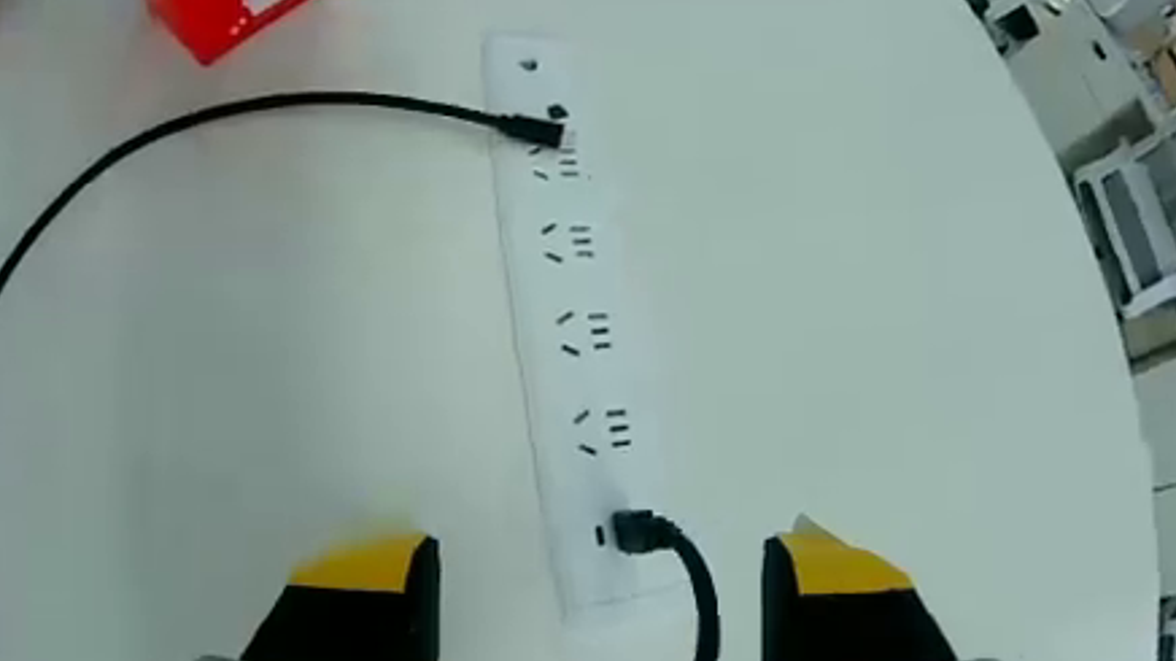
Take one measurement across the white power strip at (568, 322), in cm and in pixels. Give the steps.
True size ≈ 5.2 cm
Edges: (516, 331), (630, 313)
Apparent size = √((630 - 516)² + (331 - 313)²) = 115 px
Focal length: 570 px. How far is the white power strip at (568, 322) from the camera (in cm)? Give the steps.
Depth = focal length · true size / apparent size = 570 · 5.2 / 115 = 25.8 cm
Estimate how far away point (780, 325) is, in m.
0.280
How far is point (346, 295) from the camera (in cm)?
22.0
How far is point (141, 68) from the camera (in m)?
0.224
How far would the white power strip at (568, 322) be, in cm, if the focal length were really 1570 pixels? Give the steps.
Depth = focal length · true size / apparent size = 1570 · 5.2 / 115 = 71.0 cm
